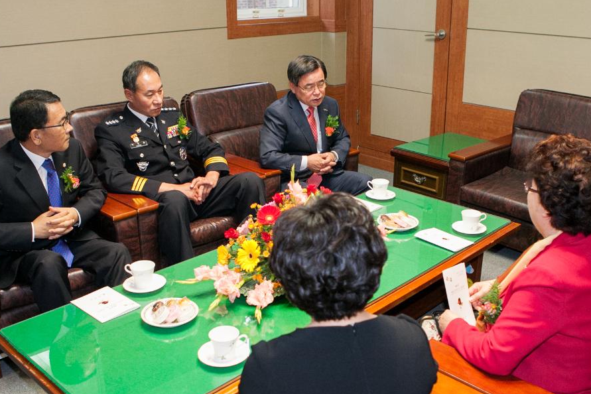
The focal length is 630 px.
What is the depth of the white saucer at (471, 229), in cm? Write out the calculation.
Edges: (451, 226), (486, 229)
Actual span ≈ 15.9 cm
Span in pixels = √((486 - 451)² + (229 - 226)²) = 35 px
Distance = focal length · actual span / span in pixels = 630 · 15.9 / 35 = 286.2 cm
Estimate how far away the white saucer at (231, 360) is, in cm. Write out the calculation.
Edges: (196, 356), (250, 350)
Actual span ≈ 15.8 cm
Span in pixels = √((250 - 196)² + (356 - 350)²) = 54 px
Distance = focal length · actual span / span in pixels = 630 · 15.8 / 54 = 184.3 cm
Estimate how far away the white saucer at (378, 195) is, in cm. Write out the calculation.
Edges: (365, 195), (395, 193)
Actual span ≈ 15.1 cm
Span in pixels = √((395 - 365)² + (195 - 193)²) = 30 px
Distance = focal length · actual span / span in pixels = 630 · 15.1 / 30 = 317.1 cm
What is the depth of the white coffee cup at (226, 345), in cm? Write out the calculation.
Edges: (211, 342), (248, 343)
Actual span ≈ 10.7 cm
Span in pixels = √((248 - 211)² + (343 - 342)²) = 37 px
Distance = focal length · actual span / span in pixels = 630 · 10.7 / 37 = 182.2 cm
